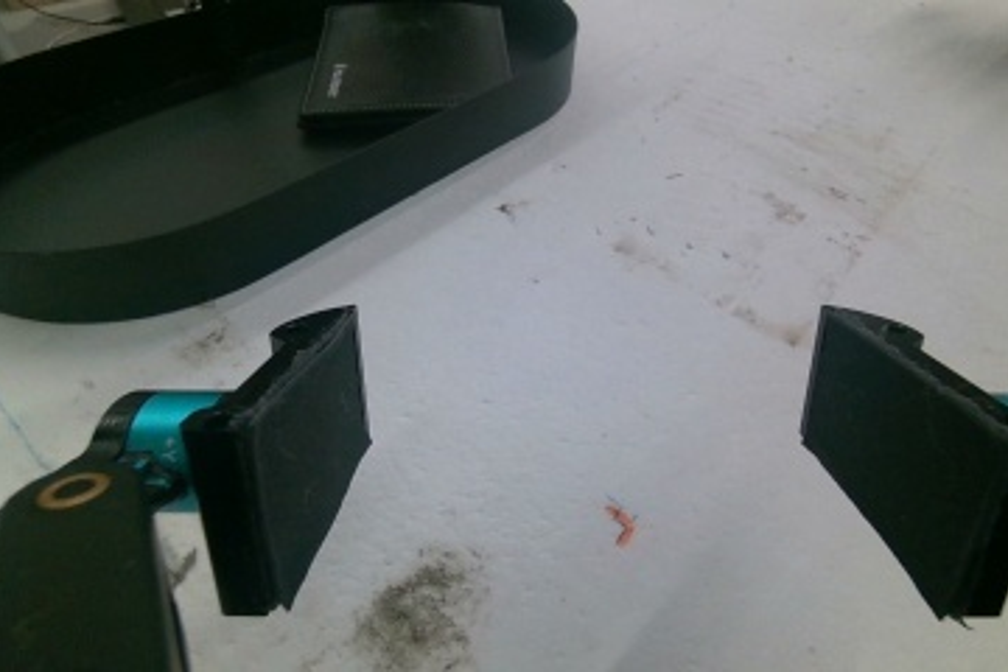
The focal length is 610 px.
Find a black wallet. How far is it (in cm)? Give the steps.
Location: (410, 54)
Opposite edges: (313, 67), (509, 54)
Size in pixels = √((509 - 313)² + (67 - 54)²) = 196 px
Actual size ≈ 9.7 cm
Distance = focal length · actual size / size in pixels = 610 · 9.7 / 196 = 30.2 cm
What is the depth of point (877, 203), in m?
0.27
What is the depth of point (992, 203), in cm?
26.9
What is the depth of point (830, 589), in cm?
14.9
